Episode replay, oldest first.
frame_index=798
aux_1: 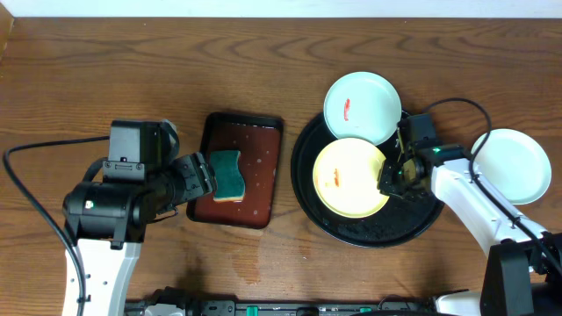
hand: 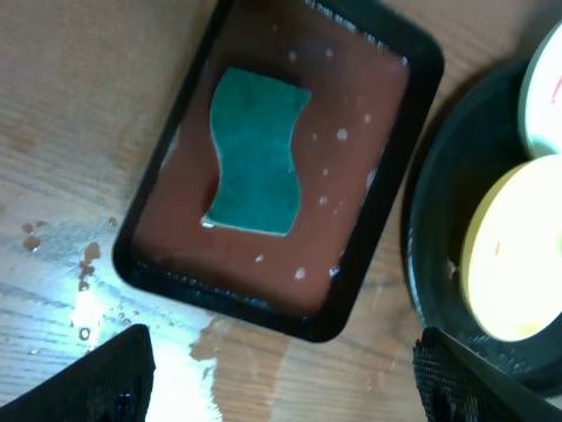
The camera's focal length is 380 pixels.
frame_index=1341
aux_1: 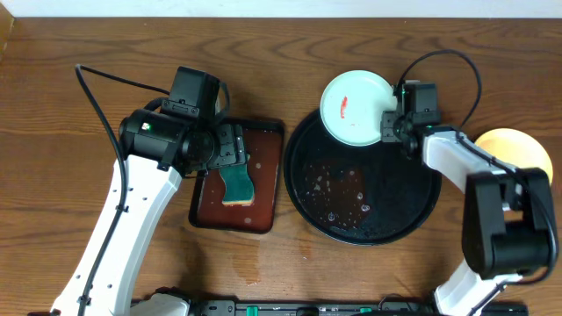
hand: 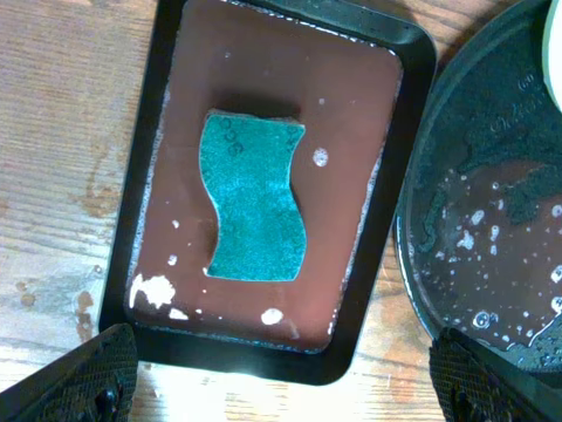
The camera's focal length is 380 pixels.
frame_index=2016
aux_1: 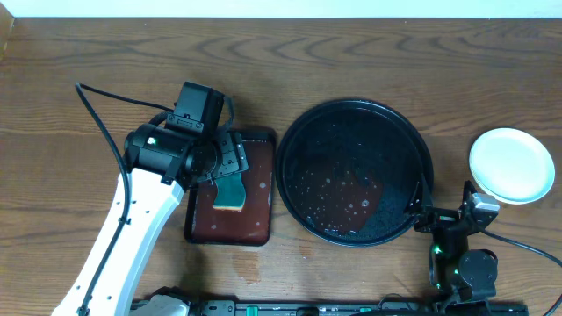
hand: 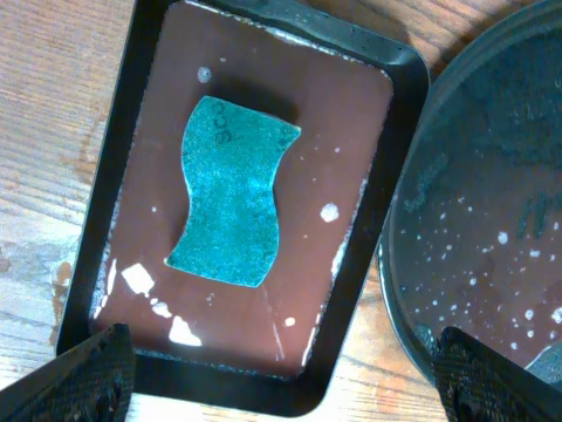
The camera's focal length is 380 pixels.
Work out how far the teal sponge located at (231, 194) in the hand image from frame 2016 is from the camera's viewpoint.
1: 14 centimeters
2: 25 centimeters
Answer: 2
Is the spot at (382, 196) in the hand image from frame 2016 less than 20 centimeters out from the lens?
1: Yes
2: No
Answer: 2
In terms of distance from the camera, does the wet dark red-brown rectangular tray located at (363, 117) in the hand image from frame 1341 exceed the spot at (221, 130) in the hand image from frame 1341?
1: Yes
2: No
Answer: 1
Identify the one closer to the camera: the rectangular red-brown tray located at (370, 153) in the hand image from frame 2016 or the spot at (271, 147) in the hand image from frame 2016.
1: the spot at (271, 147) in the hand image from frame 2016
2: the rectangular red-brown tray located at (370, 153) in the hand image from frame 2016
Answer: 1
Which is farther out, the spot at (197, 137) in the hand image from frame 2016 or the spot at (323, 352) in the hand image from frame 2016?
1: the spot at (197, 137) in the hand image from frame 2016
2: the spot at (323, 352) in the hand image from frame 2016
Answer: 2
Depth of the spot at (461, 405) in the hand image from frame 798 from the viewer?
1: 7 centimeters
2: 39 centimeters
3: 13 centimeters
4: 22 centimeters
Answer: 1
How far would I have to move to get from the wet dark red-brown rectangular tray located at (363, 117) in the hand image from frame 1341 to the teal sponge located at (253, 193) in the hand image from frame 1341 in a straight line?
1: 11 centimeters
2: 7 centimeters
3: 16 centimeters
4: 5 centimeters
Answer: 1
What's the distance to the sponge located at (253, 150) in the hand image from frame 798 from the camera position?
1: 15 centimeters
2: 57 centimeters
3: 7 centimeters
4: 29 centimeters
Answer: 4
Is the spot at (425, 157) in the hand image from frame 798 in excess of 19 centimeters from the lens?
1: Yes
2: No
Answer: 1
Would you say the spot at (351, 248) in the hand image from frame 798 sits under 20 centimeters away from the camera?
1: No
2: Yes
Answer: 1
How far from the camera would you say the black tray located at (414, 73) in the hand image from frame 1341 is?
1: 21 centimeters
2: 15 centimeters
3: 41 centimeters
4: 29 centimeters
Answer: 4
